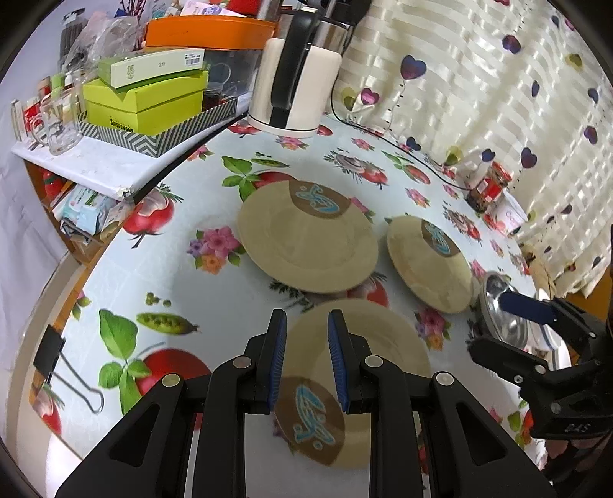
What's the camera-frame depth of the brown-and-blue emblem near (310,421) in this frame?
approximately 5.6 inches
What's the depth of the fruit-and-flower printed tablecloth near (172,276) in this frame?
approximately 7.3 inches
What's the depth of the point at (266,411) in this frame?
approximately 2.6 inches
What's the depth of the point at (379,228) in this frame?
approximately 11.8 inches
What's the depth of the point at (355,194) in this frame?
approximately 12.9 inches
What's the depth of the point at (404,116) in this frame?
approximately 18.6 inches
